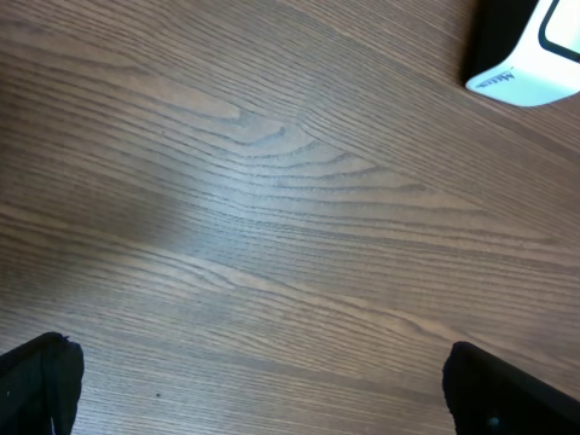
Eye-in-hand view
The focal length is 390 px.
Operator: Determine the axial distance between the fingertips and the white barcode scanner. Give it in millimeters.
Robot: 259
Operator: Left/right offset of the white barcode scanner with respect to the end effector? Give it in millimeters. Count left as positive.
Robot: -221
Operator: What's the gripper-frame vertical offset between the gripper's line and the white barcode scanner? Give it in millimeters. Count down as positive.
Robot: -63
